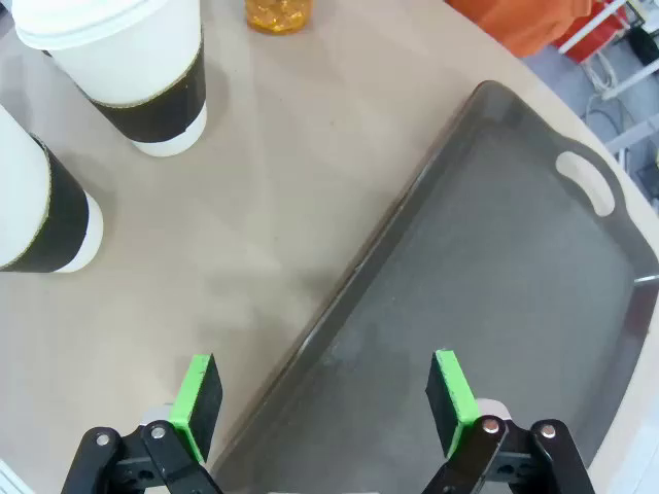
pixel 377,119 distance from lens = 0.275 m
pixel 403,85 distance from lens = 0.283 m
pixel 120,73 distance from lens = 0.129 m
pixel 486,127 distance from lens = 0.288 m
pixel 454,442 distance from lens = 0.097 m
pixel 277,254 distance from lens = 0.249 m
